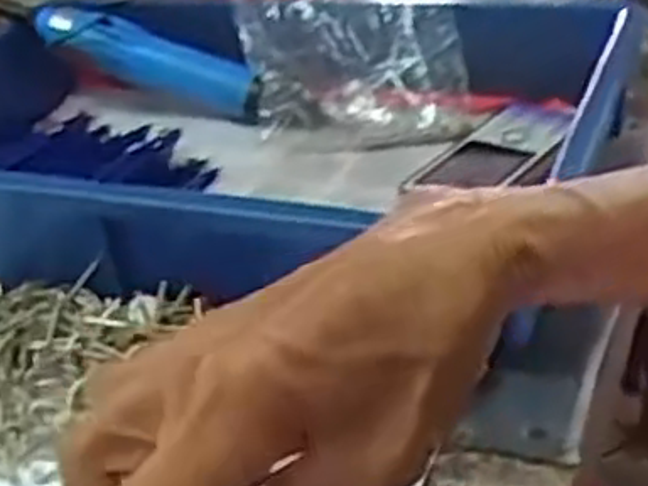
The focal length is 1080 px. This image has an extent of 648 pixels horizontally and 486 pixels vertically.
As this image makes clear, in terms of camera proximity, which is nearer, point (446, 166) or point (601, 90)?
point (601, 90)

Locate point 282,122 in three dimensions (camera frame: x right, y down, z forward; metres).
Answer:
(-0.027, -0.080, 0.714)

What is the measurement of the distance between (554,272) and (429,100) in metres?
0.439

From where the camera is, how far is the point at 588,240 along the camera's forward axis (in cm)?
28.4

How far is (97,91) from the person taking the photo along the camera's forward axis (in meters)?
0.811

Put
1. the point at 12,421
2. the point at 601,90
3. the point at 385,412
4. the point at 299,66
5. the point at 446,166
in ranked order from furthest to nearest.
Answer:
the point at 299,66 → the point at 446,166 → the point at 601,90 → the point at 12,421 → the point at 385,412

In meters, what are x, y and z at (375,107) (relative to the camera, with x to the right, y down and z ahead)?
(0.034, -0.090, 0.715)

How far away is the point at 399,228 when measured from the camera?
0.269 meters

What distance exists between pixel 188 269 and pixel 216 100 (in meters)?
0.265

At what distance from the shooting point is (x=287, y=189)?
66.3 centimetres

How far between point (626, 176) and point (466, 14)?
1.391ft

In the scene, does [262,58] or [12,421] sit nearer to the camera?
[12,421]

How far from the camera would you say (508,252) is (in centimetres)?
26.5

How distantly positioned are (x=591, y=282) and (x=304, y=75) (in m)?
0.430

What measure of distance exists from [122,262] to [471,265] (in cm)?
31.2

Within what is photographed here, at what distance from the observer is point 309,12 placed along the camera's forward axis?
0.736m

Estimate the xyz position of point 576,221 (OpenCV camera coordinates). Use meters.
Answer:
(0.065, -0.005, 0.282)

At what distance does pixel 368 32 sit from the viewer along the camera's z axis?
0.695 m

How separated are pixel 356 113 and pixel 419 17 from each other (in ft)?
0.248

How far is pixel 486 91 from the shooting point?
28.17 inches

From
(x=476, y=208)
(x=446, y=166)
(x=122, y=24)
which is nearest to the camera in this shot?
(x=476, y=208)

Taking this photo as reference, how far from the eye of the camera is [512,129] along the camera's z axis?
25.82 inches

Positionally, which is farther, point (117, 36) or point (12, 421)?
point (117, 36)
